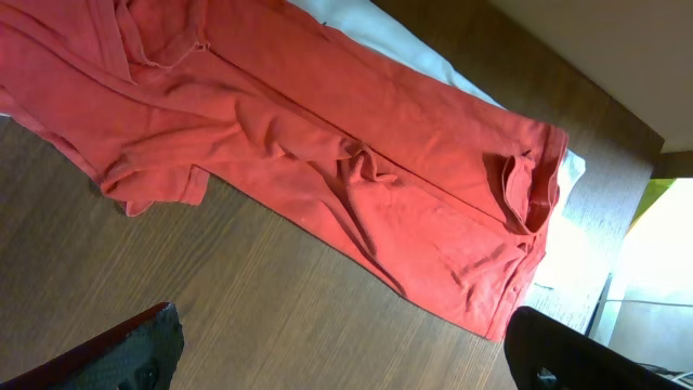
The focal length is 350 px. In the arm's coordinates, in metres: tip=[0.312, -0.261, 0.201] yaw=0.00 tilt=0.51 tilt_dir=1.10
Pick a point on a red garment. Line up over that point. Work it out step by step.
Red garment: pixel (181, 90)
Where the gripper would land: (282, 238)
Error right in the picture ~ -0.081 m
Error up in the picture ~ 0.119 m
Picture right, in the arm's axes = (cos(yaw), sin(yaw)) = (cos(0.00), sin(0.00)) = (1.000, 0.000)
Picture up, in the arm's axes = (-sin(yaw), cos(yaw)) = (0.000, 1.000)
Move = error right * picture right + error up * picture up = -0.081 * (1.000, 0.000) + 0.119 * (0.000, 1.000) = (-0.081, 0.119) m
Target = tip + move = (0.312, -0.261) + (-0.081, 0.119) = (0.231, -0.142) m
Length of the move = sqrt((-0.081)**2 + 0.119**2) = 0.144 m
Lined up before moving (within 0.02 m)? 0.144 >= 0.02, so no
